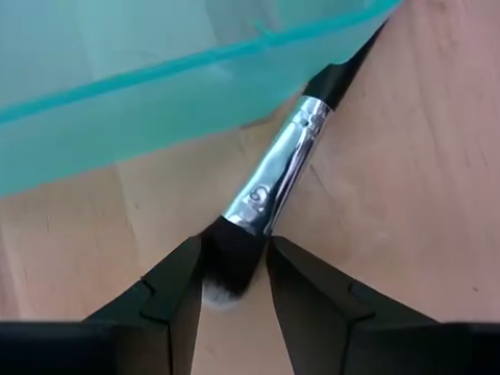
- How far do the fingertips need to slide left or right to match up with the silver ferrule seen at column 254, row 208?
- 0.4 cm right.
- Give the two-axis move, ignoring depth, that centers the gripper on the black-handled brush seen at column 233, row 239.
- 0.2 cm left, 0.8 cm up.
- How far into the scene is the silver ferrule, counting from the camera?
- Around 10.0 cm.
- From the wrist camera's point of view, how high or low is the silver ferrule relative to the gripper's aim?
- 1.6 cm up.
